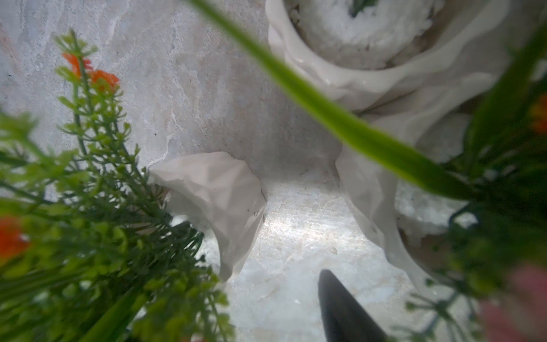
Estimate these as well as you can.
So how far away from us is the white ribbed pot at (359, 89) in this picture? Answer: ~7.4 cm
The outer pot at (411, 114) closer than 6.5 cm to the fingertips? Yes or no? Answer: no
Sideways distance, fingertips to the white ribbed pot at (359, 89)? Answer: 3.7 cm to the right
